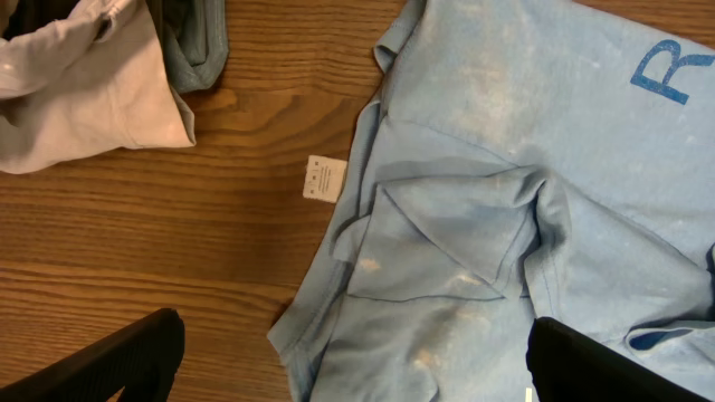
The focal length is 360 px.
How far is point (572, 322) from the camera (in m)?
0.204
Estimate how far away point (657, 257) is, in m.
0.209
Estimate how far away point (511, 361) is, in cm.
21.5
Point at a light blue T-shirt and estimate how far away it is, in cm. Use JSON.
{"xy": [525, 210], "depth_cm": 20.2}
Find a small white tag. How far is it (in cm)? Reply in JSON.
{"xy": [321, 189], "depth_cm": 22.6}
